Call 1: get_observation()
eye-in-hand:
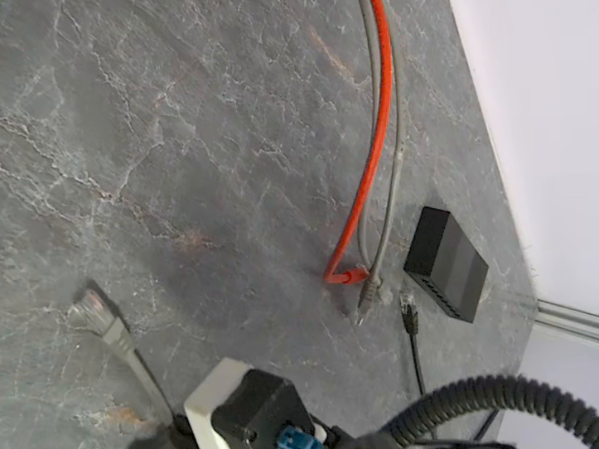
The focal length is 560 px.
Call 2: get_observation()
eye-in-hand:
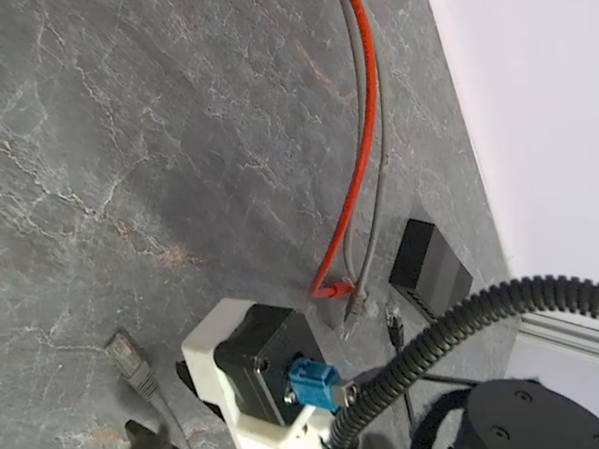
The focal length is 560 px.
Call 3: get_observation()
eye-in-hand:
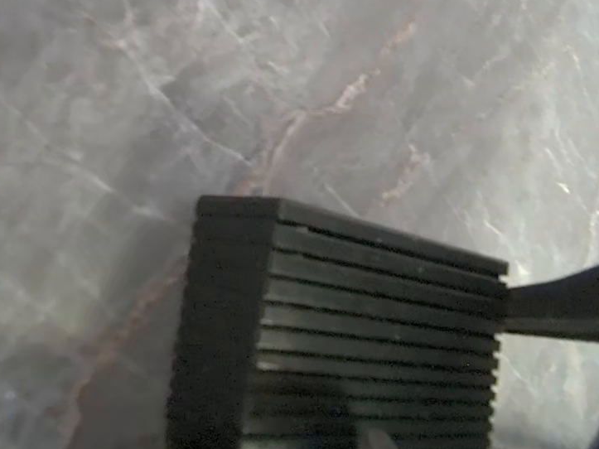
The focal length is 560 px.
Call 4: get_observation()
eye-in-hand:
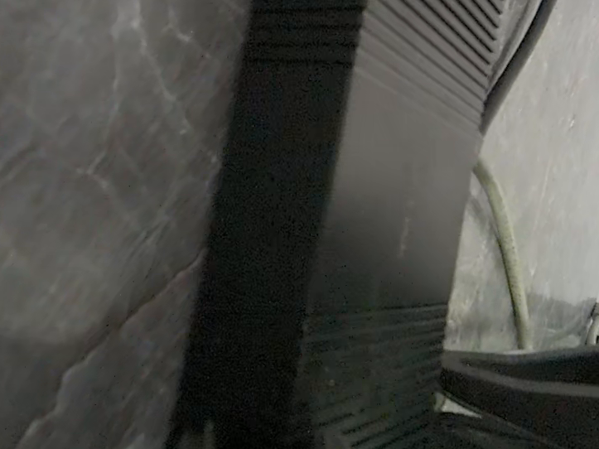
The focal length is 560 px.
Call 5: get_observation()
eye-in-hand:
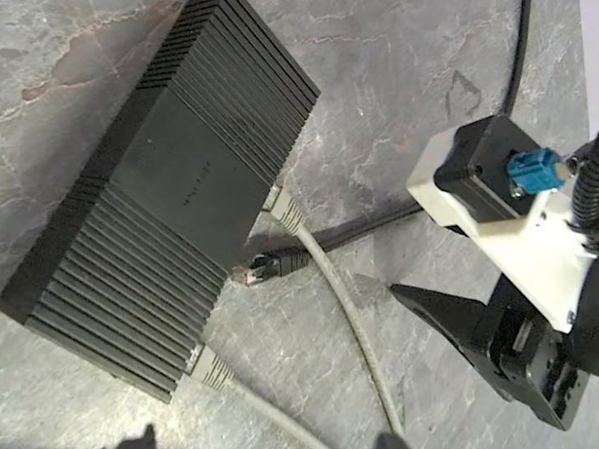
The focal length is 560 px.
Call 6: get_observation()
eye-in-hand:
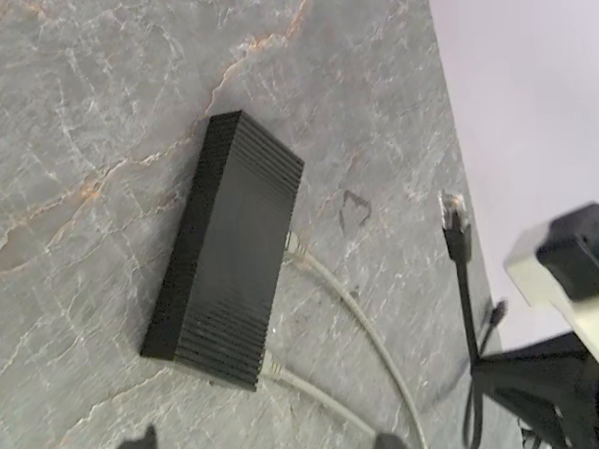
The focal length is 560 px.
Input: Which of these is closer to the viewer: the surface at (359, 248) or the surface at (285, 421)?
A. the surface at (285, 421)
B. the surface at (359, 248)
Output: A
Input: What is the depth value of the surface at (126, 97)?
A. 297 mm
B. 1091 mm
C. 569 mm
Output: A
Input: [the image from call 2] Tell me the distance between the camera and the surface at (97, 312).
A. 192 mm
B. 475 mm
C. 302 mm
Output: C
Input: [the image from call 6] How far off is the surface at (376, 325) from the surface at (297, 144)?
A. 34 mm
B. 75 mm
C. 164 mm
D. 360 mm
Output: C
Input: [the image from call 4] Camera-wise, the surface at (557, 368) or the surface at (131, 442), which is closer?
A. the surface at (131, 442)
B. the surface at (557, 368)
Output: A
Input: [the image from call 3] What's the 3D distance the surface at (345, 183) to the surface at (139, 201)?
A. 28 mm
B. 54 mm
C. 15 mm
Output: B
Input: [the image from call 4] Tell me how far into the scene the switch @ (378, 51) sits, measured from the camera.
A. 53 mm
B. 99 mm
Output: B
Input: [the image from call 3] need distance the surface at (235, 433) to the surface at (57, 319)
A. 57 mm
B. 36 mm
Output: B
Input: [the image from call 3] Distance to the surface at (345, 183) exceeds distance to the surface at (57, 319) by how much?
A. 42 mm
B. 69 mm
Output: A
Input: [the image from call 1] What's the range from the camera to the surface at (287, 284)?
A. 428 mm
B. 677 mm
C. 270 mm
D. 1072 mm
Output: A
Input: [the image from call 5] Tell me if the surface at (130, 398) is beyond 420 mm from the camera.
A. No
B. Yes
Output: A
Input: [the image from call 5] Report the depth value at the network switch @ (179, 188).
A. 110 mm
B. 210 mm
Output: B
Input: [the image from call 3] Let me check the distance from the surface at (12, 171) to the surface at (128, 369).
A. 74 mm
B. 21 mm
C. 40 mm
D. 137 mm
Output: C
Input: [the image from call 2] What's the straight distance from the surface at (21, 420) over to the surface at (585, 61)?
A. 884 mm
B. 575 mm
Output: B
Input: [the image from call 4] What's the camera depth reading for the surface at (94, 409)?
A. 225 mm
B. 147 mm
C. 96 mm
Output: C
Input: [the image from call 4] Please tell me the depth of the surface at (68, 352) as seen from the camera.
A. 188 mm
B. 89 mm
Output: B
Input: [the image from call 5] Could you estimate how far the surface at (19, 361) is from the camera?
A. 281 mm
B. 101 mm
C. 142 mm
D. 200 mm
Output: D
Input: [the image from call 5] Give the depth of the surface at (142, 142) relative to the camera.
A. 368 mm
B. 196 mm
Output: B
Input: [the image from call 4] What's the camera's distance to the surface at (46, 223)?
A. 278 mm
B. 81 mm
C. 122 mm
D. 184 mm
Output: B
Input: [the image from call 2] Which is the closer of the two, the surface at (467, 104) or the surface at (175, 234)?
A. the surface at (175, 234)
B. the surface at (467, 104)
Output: A
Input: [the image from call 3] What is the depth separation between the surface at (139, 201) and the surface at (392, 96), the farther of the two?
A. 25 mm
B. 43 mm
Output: B
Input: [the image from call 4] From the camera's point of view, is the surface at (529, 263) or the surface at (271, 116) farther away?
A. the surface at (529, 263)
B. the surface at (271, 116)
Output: A
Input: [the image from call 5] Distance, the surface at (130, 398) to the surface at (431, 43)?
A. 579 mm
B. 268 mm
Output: B
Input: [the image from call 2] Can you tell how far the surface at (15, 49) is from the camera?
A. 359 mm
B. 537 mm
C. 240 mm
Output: C
